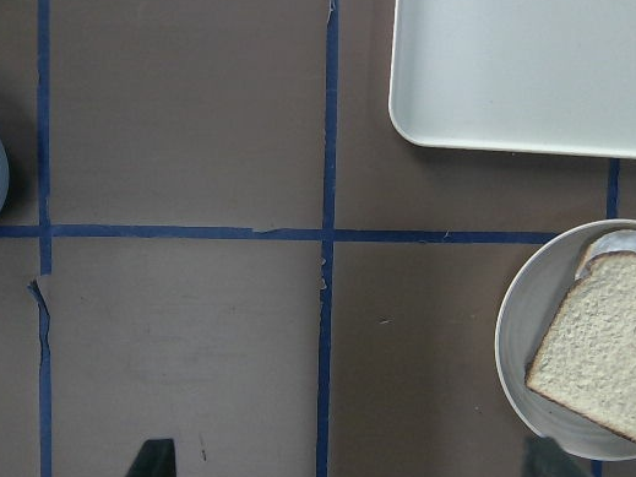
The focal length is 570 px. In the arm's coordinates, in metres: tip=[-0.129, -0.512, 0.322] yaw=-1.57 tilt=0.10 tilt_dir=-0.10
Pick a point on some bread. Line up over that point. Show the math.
Bread: at (610, 359)
Spot straight below the gripper: (314, 309)
Offset right in the picture: about 0.235 m
Offset up in the picture: about -0.042 m
Picture right, in the arm's axes = (cos(yaw), sin(yaw)) = (cos(-1.57), sin(-1.57)) = (0.001, -1.000)
Picture up, in the arm's axes = (-sin(yaw), cos(yaw)) = (1.000, 0.001)
Move = offset right * picture right + offset up * picture up = 0.235 * (0.001, -1.000) + (-0.042) * (1.000, 0.001) = (-0.042, -0.235) m
New position = tip + move = (-0.129, -0.512) + (-0.042, -0.235) = (-0.171, -0.747) m
Length of the move = sqrt((-0.042)^2 + (-0.235)^2) = 0.239 m
Already lined up (within 0.02 m)? 0.239 >= 0.02, so no
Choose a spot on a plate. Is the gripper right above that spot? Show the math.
Plate: at (543, 282)
Spot straight below the gripper: (314, 309)
Offset right in the picture: about 0.195 m
Offset up in the picture: about 0.019 m
Picture right, in the arm's axes = (cos(yaw), sin(yaw)) = (cos(-1.57), sin(-1.57)) = (0.001, -1.000)
Picture up, in the arm's axes = (-sin(yaw), cos(yaw)) = (1.000, 0.001)
Move = offset right * picture right + offset up * picture up = 0.195 * (0.001, -1.000) + 0.019 * (1.000, 0.001) = (0.019, -0.195) m
New position = tip + move = (-0.129, -0.512) + (0.019, -0.195) = (-0.110, -0.707) m
Length of the move = sqrt(0.019^2 + (-0.195)^2) = 0.196 m
Lined up (within 0.02 m)? 0.196 >= 0.02, so no
